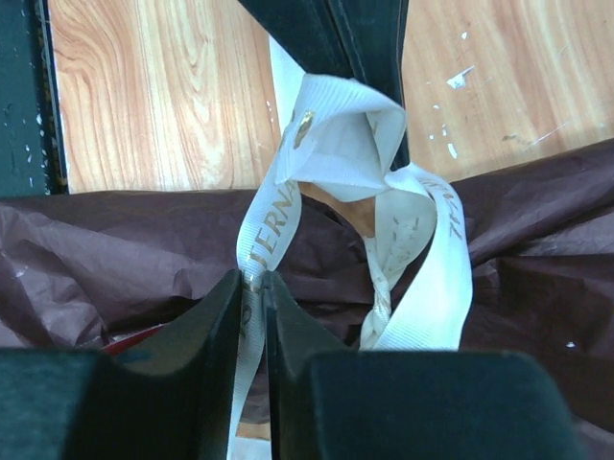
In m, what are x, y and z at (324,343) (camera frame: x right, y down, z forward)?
(0.003, 0.023, 0.085)

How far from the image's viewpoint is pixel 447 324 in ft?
0.404

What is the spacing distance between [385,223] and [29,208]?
0.465 ft

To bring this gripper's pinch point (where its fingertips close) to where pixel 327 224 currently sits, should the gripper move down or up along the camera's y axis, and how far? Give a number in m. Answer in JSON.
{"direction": "up", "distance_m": 0.021}

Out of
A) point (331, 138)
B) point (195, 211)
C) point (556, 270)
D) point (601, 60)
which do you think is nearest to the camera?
point (331, 138)

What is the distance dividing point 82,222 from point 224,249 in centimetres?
6.0

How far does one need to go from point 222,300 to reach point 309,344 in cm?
3.6

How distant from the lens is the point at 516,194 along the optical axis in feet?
0.517

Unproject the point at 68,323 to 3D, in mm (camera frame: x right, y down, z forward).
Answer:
(-98, 39, 161)

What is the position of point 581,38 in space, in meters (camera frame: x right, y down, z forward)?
(0.155, -0.109, 0.247)

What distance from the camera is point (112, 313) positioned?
0.530ft

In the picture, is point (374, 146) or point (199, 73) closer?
point (374, 146)

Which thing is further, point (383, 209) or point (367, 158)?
point (383, 209)

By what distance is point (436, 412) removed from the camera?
0.104 feet

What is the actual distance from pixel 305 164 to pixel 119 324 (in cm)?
11.8

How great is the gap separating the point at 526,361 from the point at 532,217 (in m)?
0.135

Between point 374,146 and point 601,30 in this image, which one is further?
point 601,30

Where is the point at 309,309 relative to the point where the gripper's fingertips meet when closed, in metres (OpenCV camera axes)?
(0.020, 0.011, 0.010)

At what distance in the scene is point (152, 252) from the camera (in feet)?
0.508

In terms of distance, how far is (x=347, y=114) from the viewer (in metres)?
0.097

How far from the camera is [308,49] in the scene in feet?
0.294

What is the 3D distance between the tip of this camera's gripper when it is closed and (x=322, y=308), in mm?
30

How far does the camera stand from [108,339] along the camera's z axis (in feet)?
0.556

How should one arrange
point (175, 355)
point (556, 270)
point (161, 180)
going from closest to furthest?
point (175, 355)
point (556, 270)
point (161, 180)

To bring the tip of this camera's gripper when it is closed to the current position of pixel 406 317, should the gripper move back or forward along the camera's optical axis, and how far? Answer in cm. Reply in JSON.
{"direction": "back", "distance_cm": 2.4}

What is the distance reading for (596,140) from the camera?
23.7 cm

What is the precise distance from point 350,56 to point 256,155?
0.139m
